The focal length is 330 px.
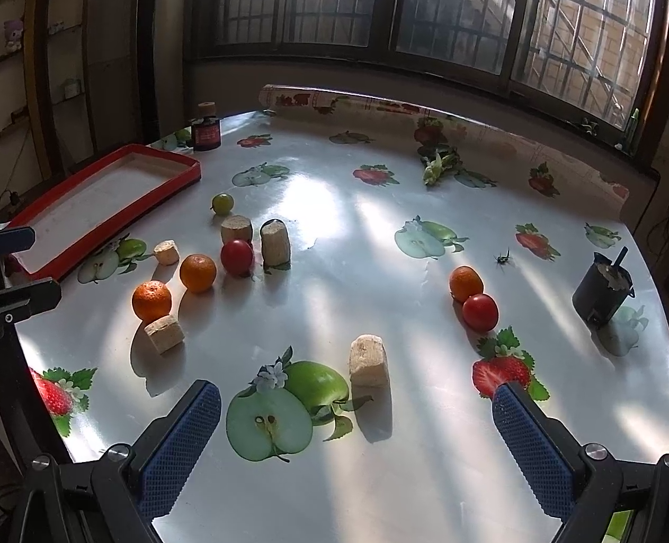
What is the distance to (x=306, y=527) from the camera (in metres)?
0.147

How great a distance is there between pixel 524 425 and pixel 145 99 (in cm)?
230.7

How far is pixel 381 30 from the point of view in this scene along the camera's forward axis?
128.0 centimetres

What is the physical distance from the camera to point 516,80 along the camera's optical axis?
42.80 inches

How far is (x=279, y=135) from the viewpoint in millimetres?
642

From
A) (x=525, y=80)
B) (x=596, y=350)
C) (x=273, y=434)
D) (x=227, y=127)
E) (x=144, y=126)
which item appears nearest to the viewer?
(x=273, y=434)

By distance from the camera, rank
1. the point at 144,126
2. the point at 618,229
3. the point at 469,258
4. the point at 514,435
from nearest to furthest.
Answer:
the point at 514,435
the point at 469,258
the point at 618,229
the point at 144,126

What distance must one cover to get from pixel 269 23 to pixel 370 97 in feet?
5.410

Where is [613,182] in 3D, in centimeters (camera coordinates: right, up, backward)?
(59.1, 20.3, -49.0)

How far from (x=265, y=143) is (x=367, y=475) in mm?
589

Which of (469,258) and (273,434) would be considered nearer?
(273,434)

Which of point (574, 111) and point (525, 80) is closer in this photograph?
point (574, 111)

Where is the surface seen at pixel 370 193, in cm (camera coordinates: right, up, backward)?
(5.0, 11.1, -45.3)

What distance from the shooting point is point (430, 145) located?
2.030ft

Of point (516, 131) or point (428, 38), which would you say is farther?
point (428, 38)

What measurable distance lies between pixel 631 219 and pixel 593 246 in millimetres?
1027

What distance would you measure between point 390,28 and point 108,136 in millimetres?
1865

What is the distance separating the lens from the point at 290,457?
0.594ft

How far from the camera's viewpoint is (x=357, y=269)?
0.326 metres

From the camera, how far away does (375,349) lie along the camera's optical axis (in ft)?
0.723

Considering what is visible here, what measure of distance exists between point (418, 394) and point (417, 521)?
0.311 feet

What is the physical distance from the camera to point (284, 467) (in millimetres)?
176

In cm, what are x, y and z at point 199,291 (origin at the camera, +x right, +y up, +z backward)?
(-12.6, -1.8, -28.5)
